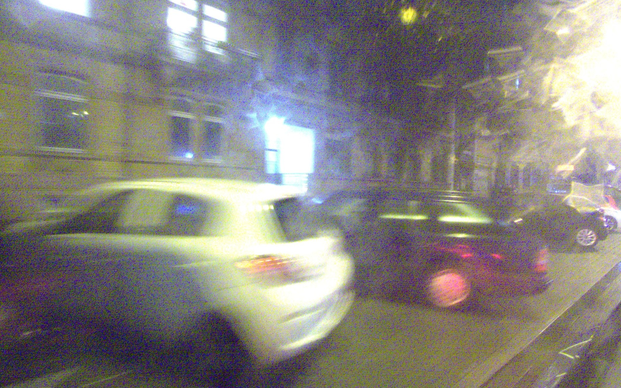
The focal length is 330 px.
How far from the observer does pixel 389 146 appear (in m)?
18.5

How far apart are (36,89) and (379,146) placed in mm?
14593

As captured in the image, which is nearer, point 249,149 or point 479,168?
point 249,149

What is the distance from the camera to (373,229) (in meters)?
5.03

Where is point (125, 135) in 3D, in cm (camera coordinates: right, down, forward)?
(-562, -170, 987)

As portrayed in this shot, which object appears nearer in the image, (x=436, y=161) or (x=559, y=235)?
(x=559, y=235)

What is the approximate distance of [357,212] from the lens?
4.45m

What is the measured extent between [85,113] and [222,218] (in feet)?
30.8

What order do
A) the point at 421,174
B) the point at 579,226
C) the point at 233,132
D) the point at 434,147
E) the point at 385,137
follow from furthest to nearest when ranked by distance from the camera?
the point at 434,147 → the point at 421,174 → the point at 385,137 → the point at 233,132 → the point at 579,226

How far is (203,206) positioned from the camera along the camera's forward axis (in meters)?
2.85

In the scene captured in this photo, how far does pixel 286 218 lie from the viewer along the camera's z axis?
3326mm

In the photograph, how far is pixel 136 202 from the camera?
9.08ft

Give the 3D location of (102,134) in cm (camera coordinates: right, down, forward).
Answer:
(-612, -168, 960)

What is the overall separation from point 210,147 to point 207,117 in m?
4.70

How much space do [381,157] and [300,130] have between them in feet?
16.0

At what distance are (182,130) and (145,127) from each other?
6530mm

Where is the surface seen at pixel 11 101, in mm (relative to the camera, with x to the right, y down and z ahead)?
(-7634, -2282, 8270)

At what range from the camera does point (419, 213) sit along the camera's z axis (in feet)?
14.2

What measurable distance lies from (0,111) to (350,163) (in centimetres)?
1300

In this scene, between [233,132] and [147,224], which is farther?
[233,132]

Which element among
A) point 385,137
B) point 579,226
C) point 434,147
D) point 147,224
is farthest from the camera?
point 434,147

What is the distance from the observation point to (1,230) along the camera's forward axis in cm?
159

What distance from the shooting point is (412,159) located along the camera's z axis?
21.1m
